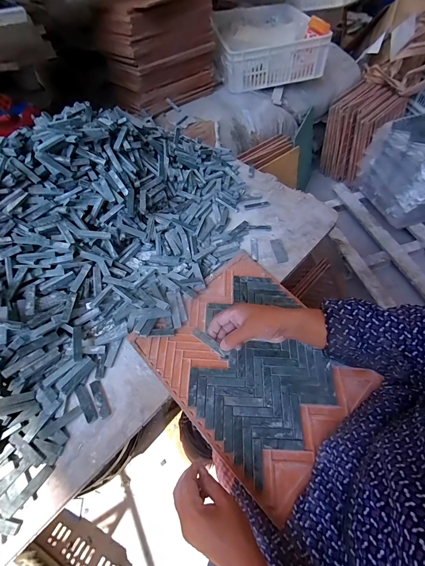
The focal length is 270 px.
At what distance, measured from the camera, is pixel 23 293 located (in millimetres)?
498

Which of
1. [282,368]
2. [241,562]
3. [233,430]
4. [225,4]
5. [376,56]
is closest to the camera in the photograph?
[241,562]

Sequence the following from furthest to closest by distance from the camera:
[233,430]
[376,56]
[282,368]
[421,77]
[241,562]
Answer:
[376,56] > [421,77] > [282,368] > [233,430] > [241,562]

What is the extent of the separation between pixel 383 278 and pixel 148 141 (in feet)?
3.23

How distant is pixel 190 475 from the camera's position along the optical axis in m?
0.36

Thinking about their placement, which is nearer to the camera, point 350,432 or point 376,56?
point 350,432

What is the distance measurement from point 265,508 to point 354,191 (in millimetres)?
1346

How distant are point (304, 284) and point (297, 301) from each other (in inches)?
11.46

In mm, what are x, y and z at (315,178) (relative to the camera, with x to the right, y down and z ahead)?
(530, -538, 1416)

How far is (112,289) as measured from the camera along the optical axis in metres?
0.53

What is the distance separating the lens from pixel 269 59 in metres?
1.04

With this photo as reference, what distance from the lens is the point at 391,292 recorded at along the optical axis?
1.08 meters

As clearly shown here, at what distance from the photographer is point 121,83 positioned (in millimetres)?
943

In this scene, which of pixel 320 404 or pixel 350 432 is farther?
pixel 320 404

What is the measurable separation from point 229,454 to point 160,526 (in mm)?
508

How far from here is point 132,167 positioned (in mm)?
608

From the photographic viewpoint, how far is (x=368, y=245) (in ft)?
3.65

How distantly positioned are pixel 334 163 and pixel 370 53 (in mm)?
618

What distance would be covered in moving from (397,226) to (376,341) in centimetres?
101.7

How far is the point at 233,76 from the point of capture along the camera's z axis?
104.5cm

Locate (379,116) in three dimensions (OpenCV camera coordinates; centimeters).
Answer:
(75.4, -75.0, 123.6)

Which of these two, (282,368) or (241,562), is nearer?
(241,562)

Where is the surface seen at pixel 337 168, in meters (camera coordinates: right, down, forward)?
(0.627, -0.574, 1.379)
